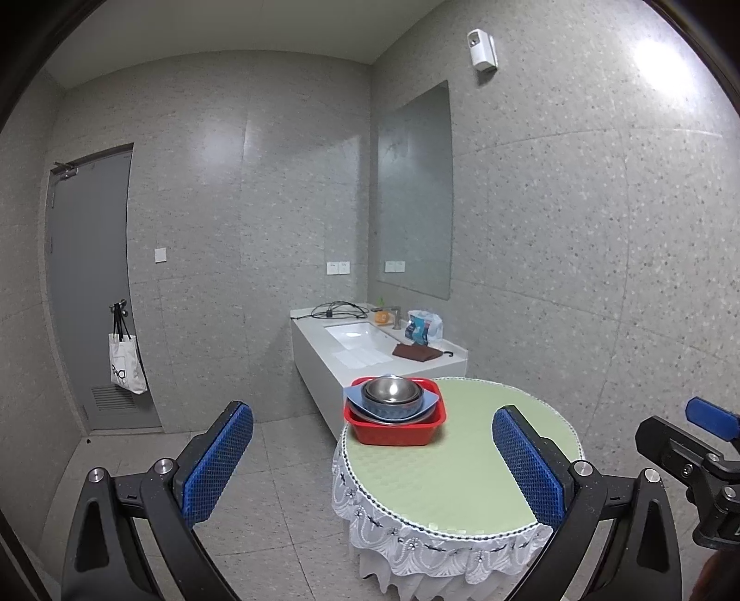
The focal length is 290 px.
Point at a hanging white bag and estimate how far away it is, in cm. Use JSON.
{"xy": [124, 365], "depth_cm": 138.5}
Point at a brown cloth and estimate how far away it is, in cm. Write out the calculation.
Location: (416, 353)
Endpoints: (394, 348), (438, 357)
Apparent span = sqrt((438 - 394)^2 + (357 - 348)^2) = 45 px
Physical span ≈ 21.5 cm
Distance = focal length * physical span / apparent span = 290 * 21.5 / 45 = 138.6 cm
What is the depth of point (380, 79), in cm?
159.5
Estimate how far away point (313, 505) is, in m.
1.327
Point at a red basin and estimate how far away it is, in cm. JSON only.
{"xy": [392, 430], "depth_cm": 58.3}
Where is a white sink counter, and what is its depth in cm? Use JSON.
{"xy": [370, 351], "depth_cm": 138.3}
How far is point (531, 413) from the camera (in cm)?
67.7
